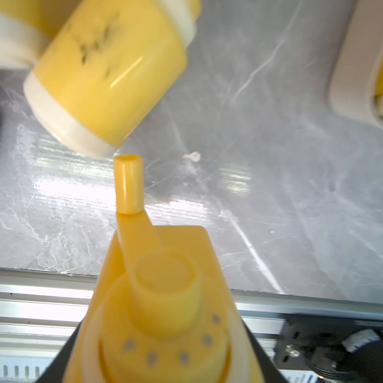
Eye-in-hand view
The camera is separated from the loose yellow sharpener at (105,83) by 7.6 cm.
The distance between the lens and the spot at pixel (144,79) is 8.2 cm.
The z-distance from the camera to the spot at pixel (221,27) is 15.4 cm.
